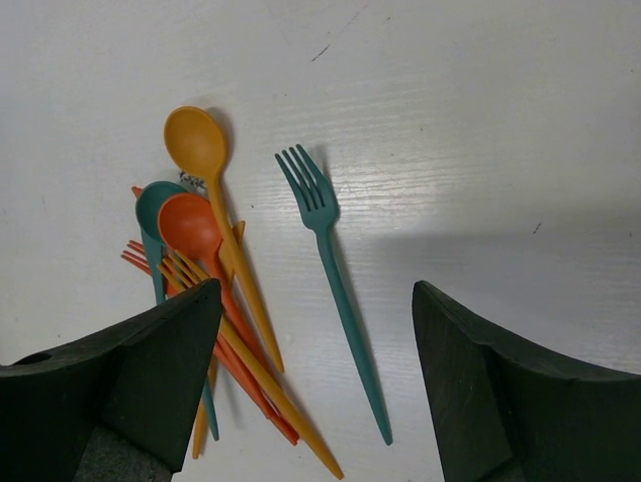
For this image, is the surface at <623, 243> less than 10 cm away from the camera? no
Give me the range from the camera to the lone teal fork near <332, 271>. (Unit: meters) 0.222 m or so.
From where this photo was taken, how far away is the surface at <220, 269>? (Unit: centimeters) Around 26.4 cm.
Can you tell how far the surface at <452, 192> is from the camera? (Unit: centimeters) Somewhere near 19.4 cm.
